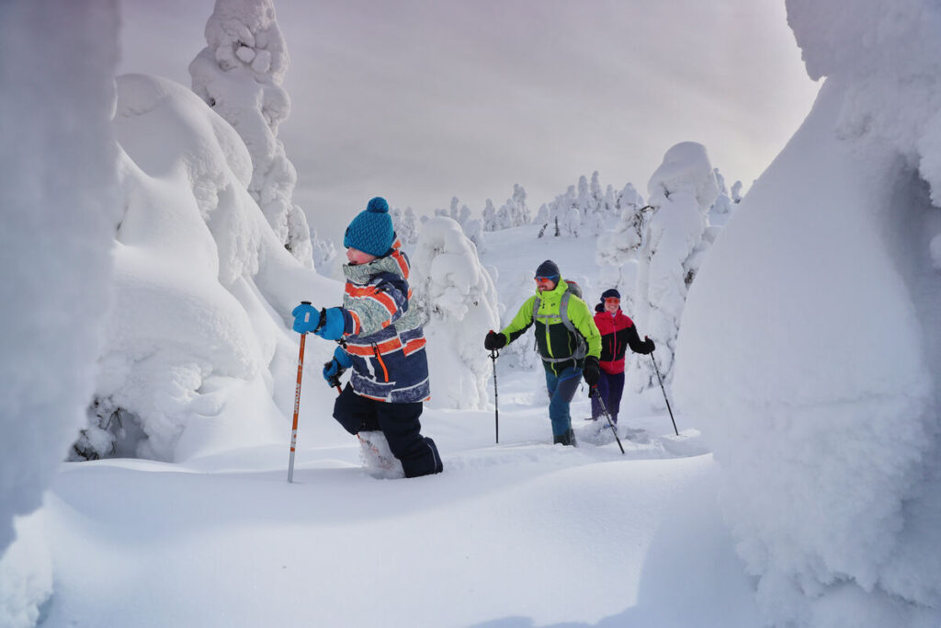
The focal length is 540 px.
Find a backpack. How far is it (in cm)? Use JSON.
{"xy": [565, 322], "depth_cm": 477.6}
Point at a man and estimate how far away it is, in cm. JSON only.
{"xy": [557, 343], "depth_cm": 483.7}
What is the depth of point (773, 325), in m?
1.963
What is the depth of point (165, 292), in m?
4.557
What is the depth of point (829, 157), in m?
2.052
